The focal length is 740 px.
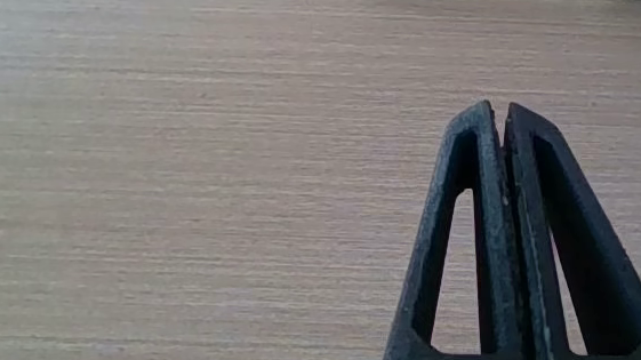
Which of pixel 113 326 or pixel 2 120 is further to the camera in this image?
pixel 2 120

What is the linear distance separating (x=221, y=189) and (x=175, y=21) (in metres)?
0.086

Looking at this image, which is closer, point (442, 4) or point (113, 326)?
point (113, 326)

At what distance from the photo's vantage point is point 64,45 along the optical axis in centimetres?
31.9

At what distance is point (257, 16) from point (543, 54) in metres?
0.120

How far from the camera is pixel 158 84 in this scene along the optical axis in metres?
0.304

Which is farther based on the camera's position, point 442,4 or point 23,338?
point 442,4

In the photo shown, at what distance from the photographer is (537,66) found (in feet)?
0.954

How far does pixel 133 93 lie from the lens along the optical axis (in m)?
0.303

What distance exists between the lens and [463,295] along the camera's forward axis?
0.806 ft

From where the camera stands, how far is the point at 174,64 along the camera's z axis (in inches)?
12.11

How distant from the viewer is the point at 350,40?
30.6cm

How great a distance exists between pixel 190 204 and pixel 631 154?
164mm

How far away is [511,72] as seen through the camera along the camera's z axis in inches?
11.44

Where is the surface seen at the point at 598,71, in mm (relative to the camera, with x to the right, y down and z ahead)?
(113, -44, 288)

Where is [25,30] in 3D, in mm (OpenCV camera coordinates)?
(-119, -62, 325)

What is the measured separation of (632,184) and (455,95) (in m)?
0.076

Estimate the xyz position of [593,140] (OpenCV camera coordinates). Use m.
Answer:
(0.104, -0.015, 0.272)

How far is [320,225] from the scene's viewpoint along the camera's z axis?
10.39 inches

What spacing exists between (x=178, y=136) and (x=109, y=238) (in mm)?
45

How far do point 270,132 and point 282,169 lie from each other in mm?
18
